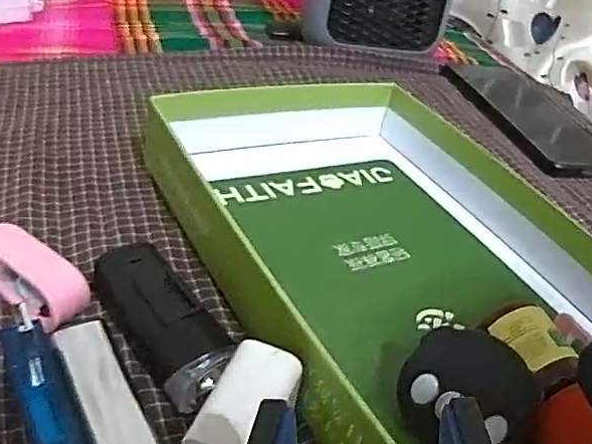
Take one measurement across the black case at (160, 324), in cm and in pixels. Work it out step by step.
Physical size ~ 2.7 cm
Endpoints: (132, 349), (193, 296)
Size in the image = sqrt((193 - 132)**2 + (349 - 296)**2) = 81 px
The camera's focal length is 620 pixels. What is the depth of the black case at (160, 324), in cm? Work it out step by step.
Distance from the camera = focal length * physical size / size in the image = 620 * 2.7 / 81 = 20.7 cm
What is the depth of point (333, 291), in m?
0.25
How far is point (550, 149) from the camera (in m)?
0.40
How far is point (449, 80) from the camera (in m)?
0.48
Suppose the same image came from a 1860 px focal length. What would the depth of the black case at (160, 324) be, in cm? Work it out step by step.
Distance from the camera = focal length * physical size / size in the image = 1860 * 2.7 / 81 = 62.0 cm
